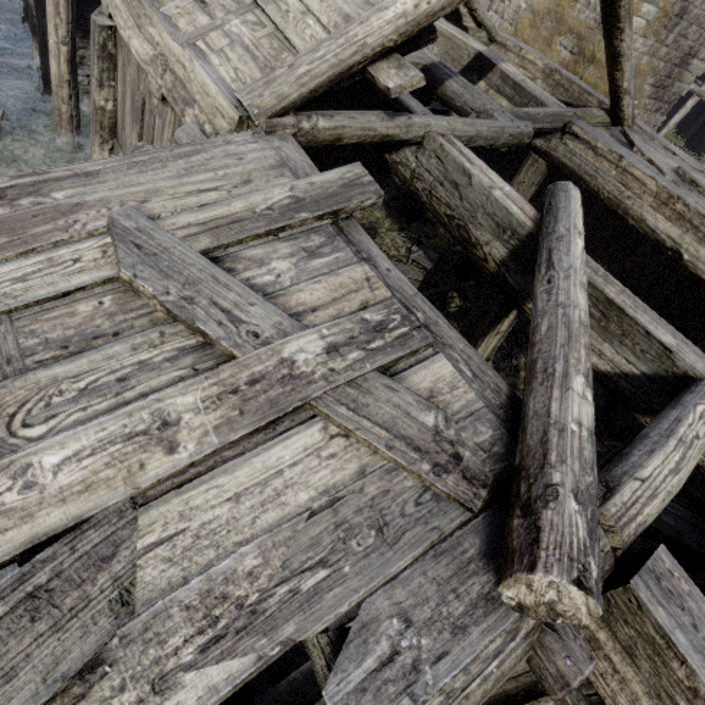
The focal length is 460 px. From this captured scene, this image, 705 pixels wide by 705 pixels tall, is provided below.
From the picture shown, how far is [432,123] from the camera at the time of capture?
5942 millimetres

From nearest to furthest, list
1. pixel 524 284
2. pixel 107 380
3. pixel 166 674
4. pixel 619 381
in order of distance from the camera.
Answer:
pixel 166 674
pixel 107 380
pixel 619 381
pixel 524 284

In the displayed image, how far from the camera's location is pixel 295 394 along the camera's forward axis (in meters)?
2.84

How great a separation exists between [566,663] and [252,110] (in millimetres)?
5054

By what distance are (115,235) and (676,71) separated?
20.8 meters

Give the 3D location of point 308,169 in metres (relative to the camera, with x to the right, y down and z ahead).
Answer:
(-0.42, -1.80, 4.39)

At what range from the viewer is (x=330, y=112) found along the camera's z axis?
514 centimetres

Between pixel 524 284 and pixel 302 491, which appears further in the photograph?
pixel 524 284

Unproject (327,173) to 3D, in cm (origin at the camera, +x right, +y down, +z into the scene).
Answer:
(-22, -164, 409)

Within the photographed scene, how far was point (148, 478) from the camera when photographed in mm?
2532

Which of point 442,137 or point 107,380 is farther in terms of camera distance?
point 442,137

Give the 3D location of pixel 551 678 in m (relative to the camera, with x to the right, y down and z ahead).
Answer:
(1.03, 1.65, 2.43)

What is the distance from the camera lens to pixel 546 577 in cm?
206

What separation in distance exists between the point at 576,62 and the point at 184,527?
18.2 meters

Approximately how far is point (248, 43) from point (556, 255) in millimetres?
4409

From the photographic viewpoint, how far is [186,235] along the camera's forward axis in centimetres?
353

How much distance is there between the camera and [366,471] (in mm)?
2753

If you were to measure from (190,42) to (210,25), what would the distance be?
34 centimetres

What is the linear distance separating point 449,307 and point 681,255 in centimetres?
487

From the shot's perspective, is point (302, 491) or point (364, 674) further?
point (302, 491)

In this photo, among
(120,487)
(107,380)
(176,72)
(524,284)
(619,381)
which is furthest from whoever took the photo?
(176,72)

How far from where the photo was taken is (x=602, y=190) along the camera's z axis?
7859 mm

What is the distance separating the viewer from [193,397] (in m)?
2.76
